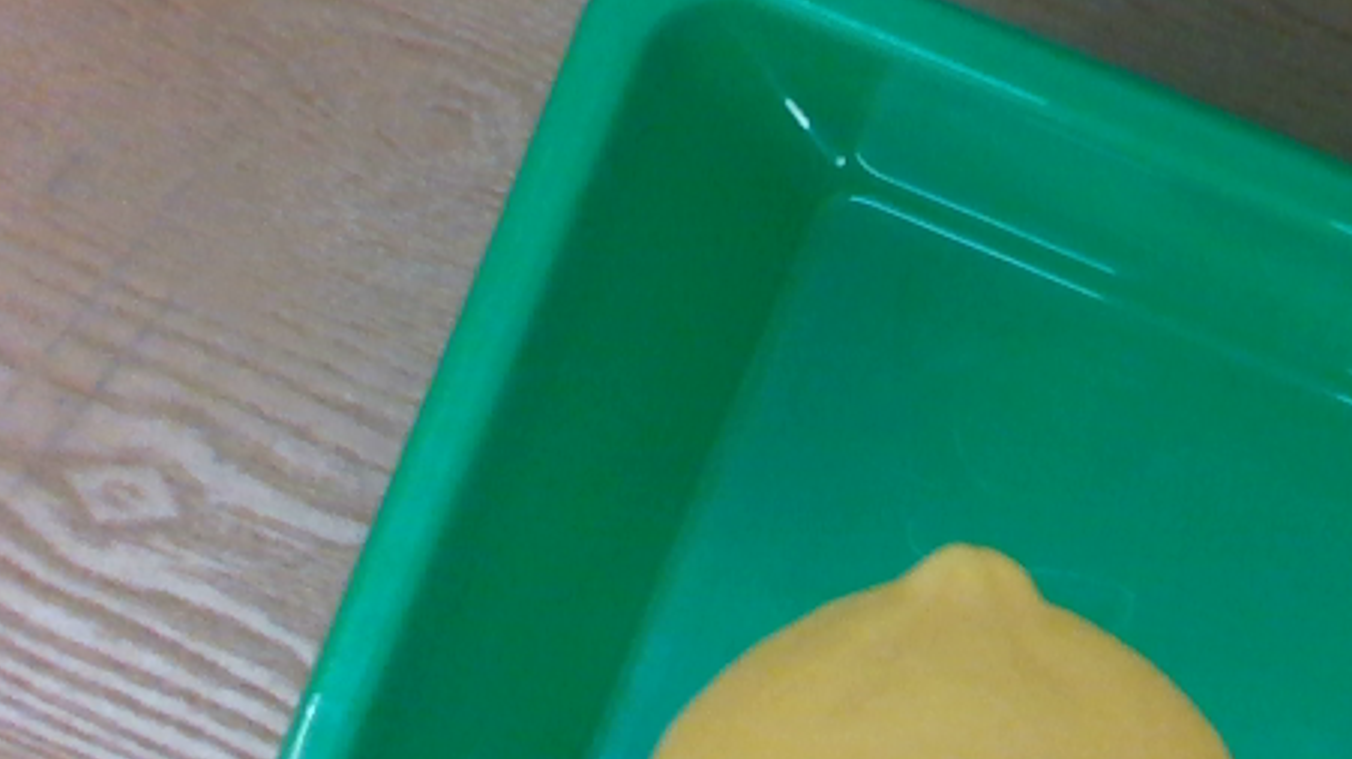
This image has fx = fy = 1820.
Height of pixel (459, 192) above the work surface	0.0 inches
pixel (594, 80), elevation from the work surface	5.2 inches
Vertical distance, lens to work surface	17.0 inches
